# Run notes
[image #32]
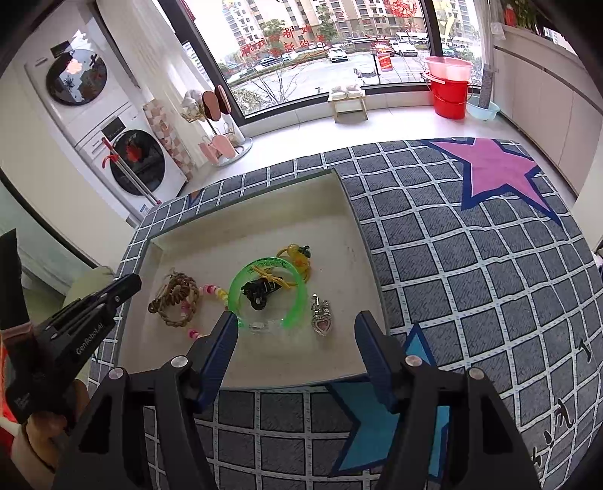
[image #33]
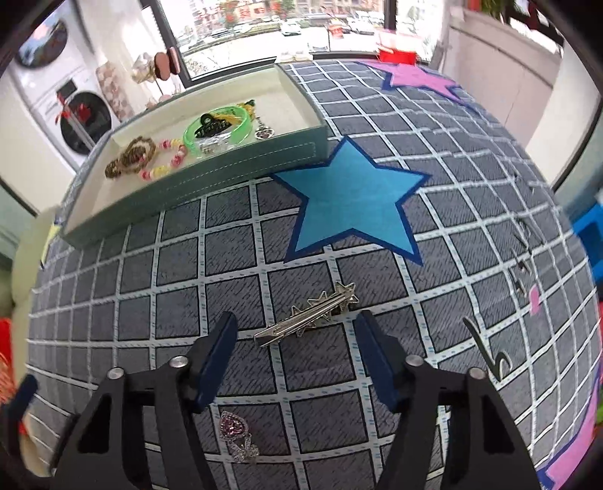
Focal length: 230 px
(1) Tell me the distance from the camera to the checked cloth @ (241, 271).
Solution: 0.145 m
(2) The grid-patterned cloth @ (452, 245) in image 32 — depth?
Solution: 0.182 m
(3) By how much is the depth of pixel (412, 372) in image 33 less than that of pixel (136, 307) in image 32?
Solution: 0.187 m
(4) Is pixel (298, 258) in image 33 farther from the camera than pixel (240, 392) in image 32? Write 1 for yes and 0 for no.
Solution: 0
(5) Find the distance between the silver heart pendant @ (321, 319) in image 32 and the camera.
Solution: 0.182 m
